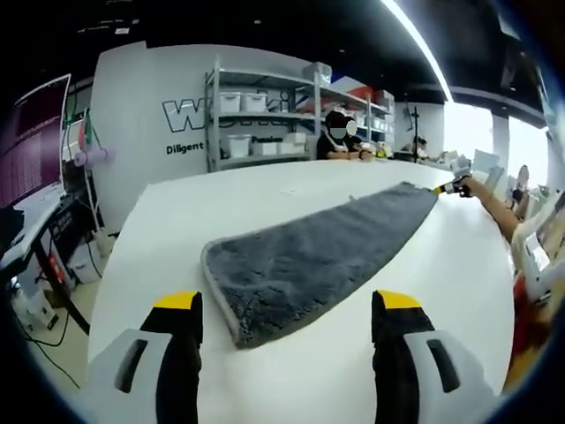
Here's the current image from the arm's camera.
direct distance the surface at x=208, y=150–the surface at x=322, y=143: 154.6 cm
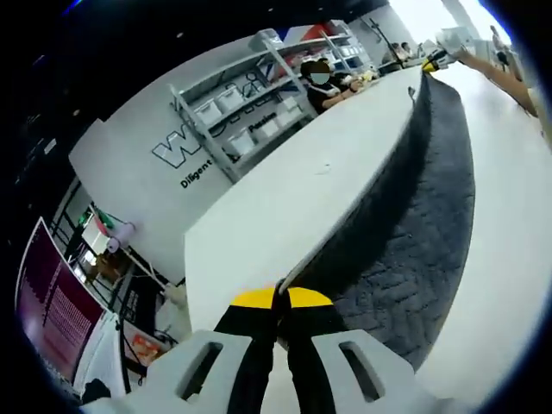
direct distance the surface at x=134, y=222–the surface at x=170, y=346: 154.2 cm
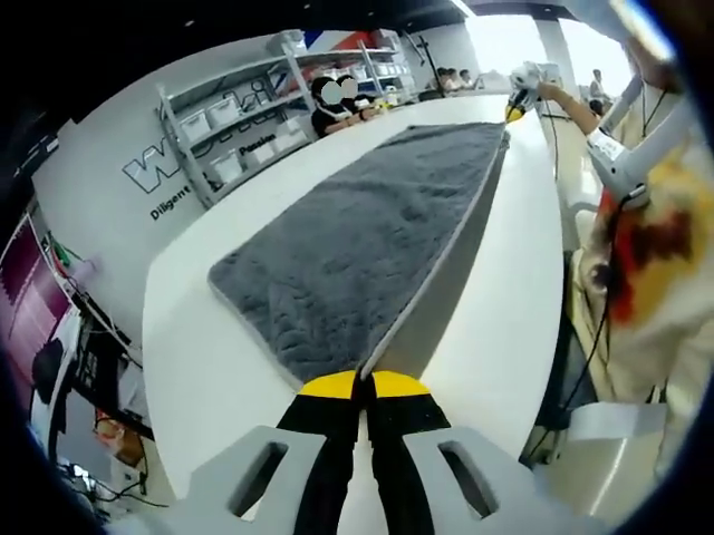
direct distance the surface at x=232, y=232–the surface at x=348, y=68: 343.4 cm
